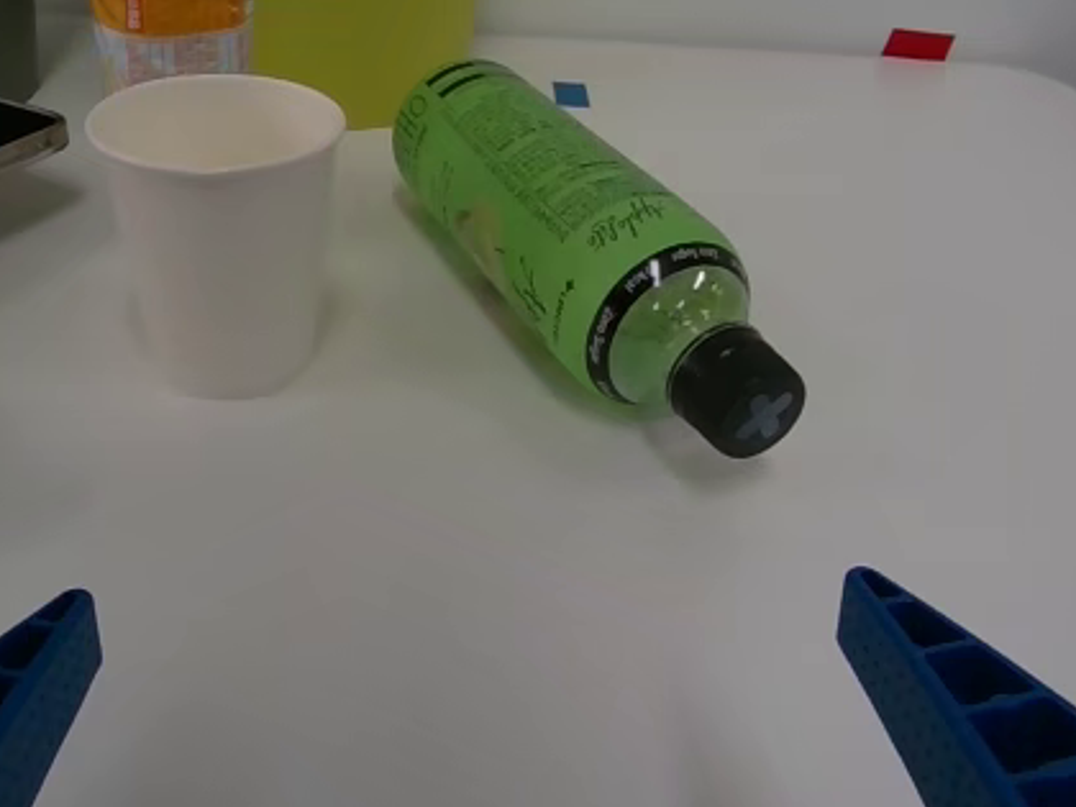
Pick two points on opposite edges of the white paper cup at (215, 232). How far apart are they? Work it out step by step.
True span: about 9.8 cm
Endpoints: (215, 75), (215, 395)
Apparent span = 395 - 75 = 320 px
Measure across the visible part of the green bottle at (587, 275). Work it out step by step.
True span: about 6.0 cm
Endpoints: (538, 337), (661, 186)
Apparent span = sqrt((661 - 538)^2 + (337 - 186)^2) = 195 px
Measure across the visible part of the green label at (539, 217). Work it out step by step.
True span: about 6.0 cm
Endpoints: (483, 271), (614, 148)
Apparent span = sqrt((614 - 483)^2 + (271 - 148)^2) = 180 px
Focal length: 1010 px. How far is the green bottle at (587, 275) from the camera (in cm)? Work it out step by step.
Distance = focal length * true span / apparent span = 1010 * 6.0 / 195 = 31.1 cm
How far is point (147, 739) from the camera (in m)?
0.213
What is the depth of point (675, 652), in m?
0.242
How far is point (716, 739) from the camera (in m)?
0.222
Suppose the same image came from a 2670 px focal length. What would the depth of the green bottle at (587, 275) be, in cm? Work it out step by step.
Distance = focal length * true span / apparent span = 2670 * 6.0 / 195 = 82.2 cm
